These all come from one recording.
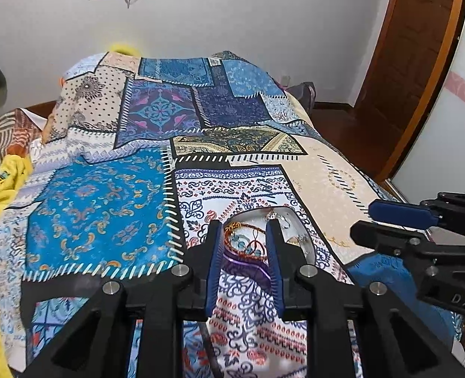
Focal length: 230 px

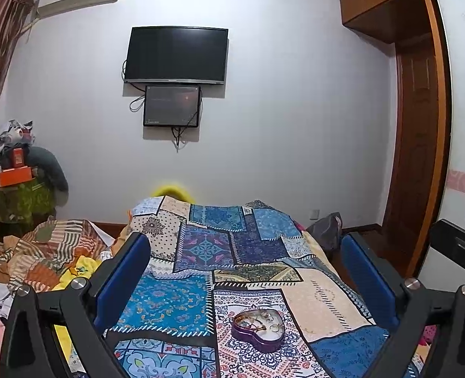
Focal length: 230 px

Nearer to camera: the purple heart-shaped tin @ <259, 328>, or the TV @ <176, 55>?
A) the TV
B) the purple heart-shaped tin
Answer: B) the purple heart-shaped tin
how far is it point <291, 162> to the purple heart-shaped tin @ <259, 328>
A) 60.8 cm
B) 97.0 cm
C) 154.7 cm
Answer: C) 154.7 cm
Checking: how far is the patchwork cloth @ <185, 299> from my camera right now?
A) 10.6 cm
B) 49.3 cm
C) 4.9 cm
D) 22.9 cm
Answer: B) 49.3 cm
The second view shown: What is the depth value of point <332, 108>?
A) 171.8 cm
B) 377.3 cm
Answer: A) 171.8 cm
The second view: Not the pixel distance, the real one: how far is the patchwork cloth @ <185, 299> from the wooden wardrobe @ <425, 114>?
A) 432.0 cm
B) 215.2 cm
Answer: B) 215.2 cm
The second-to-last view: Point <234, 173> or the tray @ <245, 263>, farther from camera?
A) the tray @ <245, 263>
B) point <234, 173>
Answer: B) point <234, 173>
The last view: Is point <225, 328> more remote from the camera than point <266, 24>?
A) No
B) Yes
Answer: A) No
